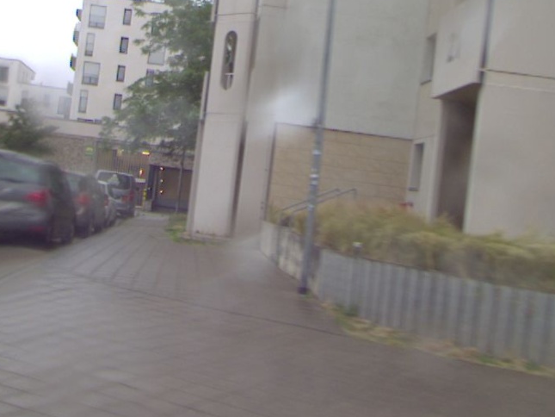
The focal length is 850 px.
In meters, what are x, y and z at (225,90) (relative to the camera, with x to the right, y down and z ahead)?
(-1.45, -3.10, 23.24)

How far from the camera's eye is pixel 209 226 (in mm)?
23264

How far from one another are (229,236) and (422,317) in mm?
13434

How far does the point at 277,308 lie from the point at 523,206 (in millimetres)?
4003

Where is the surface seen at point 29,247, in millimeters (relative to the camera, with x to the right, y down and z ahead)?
(-4749, 719, 15837)

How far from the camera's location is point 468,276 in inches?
372

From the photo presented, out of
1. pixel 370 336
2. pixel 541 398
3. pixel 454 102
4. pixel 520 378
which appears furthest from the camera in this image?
pixel 454 102

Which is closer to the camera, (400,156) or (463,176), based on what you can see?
(463,176)

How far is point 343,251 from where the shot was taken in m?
11.3

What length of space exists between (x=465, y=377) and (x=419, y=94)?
1495 centimetres

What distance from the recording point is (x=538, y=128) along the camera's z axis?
12.3 metres

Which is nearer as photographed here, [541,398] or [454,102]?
[541,398]

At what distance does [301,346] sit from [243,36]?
15672mm

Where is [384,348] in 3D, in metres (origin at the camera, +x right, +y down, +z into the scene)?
(1.06, 1.37, 8.82)

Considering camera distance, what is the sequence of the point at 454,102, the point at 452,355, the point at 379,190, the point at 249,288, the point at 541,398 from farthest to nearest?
1. the point at 379,190
2. the point at 454,102
3. the point at 249,288
4. the point at 452,355
5. the point at 541,398

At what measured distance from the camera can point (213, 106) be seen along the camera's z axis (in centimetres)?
2345

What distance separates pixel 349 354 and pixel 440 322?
177cm

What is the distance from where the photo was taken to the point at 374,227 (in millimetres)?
11395

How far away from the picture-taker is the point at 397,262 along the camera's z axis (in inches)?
403

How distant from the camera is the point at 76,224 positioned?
59.8 ft

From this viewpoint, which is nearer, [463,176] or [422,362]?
[422,362]

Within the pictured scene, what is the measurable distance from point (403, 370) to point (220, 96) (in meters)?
16.3

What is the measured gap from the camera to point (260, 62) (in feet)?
71.3
